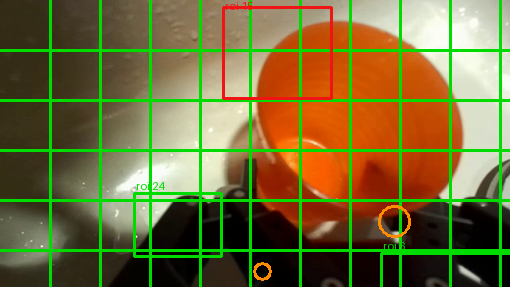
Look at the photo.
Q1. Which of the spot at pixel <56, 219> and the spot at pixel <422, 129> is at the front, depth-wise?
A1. spot at pixel <422, 129>

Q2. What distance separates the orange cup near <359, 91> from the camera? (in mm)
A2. 130

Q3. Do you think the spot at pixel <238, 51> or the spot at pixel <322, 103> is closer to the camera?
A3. spot at pixel <322, 103>

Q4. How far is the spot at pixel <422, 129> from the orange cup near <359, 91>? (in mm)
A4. 31

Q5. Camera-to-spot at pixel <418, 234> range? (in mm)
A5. 90

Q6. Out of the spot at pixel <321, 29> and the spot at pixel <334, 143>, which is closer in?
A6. spot at pixel <321, 29>

